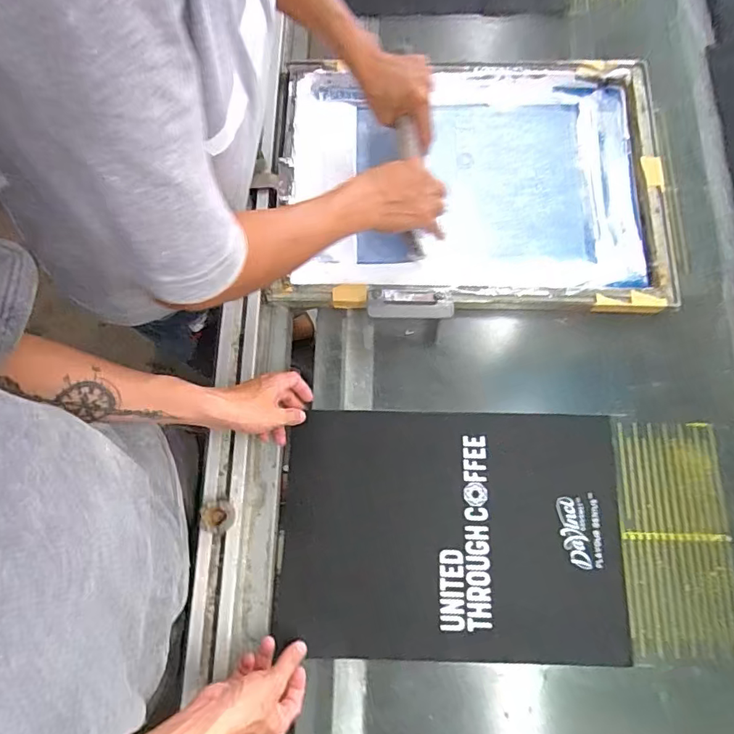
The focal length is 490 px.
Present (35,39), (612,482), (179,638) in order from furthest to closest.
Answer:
(612,482) > (179,638) > (35,39)

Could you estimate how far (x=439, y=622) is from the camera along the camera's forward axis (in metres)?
0.60

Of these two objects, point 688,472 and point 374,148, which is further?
point 374,148

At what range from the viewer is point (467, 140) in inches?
30.75

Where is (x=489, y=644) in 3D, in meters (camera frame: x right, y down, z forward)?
(0.148, 0.336, 0.591)

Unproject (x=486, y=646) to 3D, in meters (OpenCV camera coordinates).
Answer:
(0.144, 0.337, 0.591)

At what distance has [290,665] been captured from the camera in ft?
1.75

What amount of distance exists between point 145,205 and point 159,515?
1.223 feet

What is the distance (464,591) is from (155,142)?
0.58 metres

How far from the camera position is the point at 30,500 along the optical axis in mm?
277

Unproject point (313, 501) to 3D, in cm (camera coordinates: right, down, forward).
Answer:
(-7.2, 17.9, 65.1)

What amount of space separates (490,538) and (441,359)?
245 mm

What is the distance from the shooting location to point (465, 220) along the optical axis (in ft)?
2.43

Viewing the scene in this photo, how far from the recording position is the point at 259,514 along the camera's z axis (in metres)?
0.63

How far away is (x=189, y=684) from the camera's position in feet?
1.88

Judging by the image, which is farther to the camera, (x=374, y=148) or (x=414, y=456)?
(x=374, y=148)

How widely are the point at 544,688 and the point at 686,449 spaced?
0.35 metres

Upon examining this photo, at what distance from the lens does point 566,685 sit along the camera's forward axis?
58.1cm

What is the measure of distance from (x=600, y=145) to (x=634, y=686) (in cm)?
76.8

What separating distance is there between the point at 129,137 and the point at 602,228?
27.22 inches

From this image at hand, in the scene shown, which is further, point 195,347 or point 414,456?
point 195,347

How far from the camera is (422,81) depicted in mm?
637

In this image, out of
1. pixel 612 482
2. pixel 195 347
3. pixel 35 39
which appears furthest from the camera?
pixel 195 347
